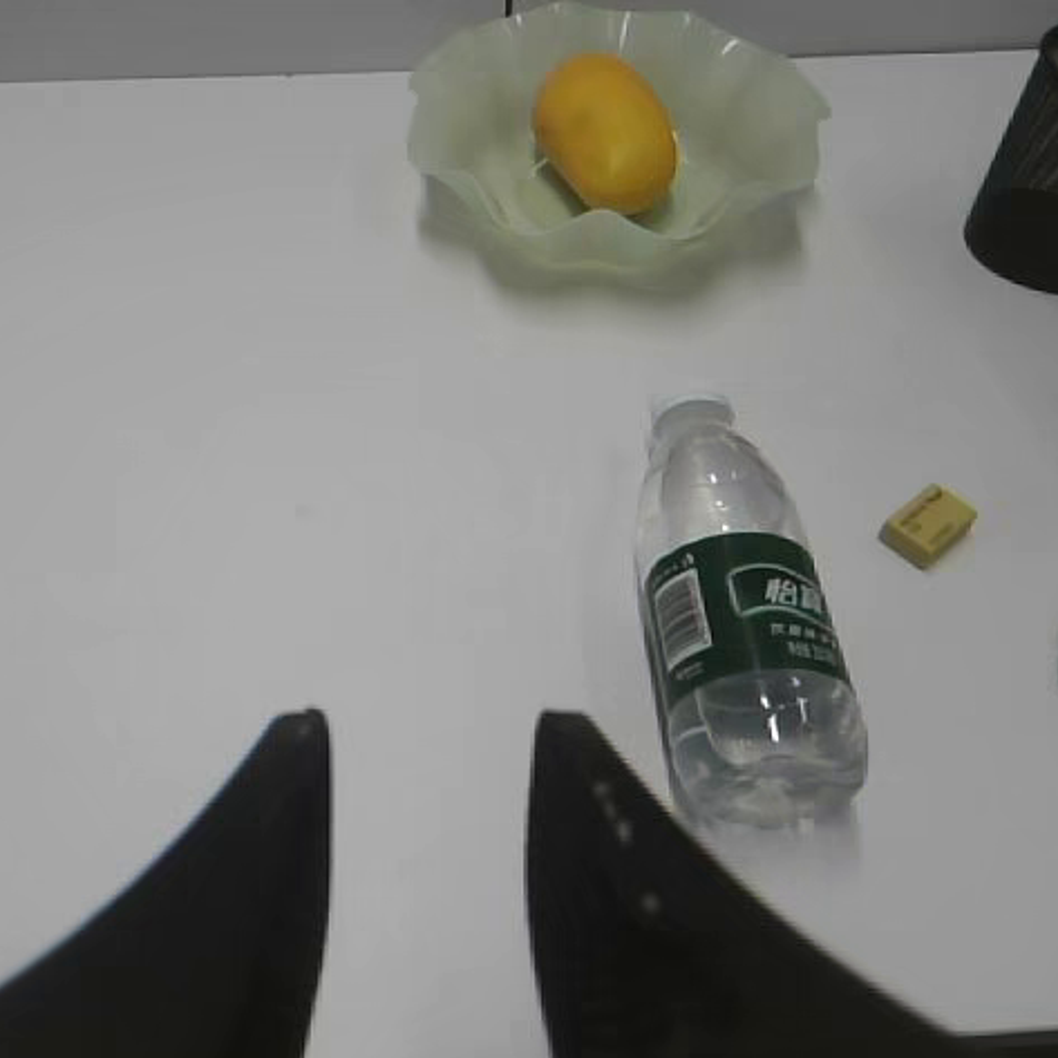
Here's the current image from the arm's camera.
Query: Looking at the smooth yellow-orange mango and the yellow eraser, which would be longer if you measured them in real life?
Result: smooth yellow-orange mango
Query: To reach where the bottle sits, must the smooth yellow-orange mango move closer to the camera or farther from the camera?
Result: closer
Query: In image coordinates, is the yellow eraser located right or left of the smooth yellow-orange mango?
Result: right
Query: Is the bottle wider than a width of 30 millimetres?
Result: yep
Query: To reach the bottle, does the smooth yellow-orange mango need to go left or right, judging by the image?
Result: right
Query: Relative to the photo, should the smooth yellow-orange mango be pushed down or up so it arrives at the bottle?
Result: down
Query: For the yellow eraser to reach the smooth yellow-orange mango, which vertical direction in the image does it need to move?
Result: up
